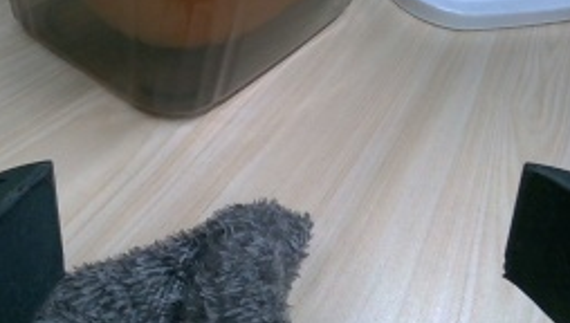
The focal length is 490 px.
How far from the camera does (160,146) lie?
0.694 feet

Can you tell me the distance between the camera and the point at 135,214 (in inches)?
7.28

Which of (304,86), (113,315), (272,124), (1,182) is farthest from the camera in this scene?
(304,86)

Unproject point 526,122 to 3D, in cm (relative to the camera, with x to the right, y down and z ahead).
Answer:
(14.1, -2.3, 29.8)

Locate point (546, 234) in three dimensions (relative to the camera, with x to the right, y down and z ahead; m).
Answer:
(0.040, 0.011, 0.079)

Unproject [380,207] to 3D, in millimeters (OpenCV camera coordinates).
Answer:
(41, 20, 221)

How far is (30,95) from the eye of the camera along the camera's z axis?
213 millimetres

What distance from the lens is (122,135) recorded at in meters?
0.210

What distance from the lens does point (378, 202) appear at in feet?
0.731

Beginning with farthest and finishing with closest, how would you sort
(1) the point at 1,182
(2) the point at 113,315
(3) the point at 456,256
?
(3) the point at 456,256, (2) the point at 113,315, (1) the point at 1,182

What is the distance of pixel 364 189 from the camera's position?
0.226 meters

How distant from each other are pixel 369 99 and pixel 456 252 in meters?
0.098

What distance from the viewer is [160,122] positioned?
8.75 inches

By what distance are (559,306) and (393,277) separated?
0.400 ft

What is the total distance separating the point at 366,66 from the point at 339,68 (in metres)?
0.020

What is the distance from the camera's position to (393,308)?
7.38 inches

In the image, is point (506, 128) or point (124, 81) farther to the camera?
point (506, 128)

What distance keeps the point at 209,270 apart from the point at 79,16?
0.133 m

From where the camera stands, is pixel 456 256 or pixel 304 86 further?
pixel 304 86

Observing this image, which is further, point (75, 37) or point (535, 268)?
point (75, 37)

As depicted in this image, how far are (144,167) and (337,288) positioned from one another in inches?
3.63

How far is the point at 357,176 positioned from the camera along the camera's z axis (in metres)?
0.231

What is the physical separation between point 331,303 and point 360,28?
0.207 metres
